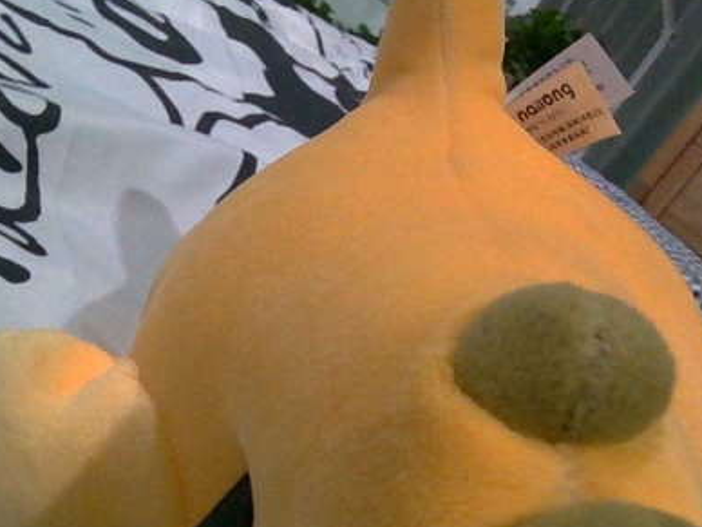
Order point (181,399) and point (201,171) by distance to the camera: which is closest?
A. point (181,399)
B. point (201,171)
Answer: A.
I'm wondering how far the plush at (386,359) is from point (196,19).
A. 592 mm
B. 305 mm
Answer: A.
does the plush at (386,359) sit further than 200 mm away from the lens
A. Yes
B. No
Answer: B.
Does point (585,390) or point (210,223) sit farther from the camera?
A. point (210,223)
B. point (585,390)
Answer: A.
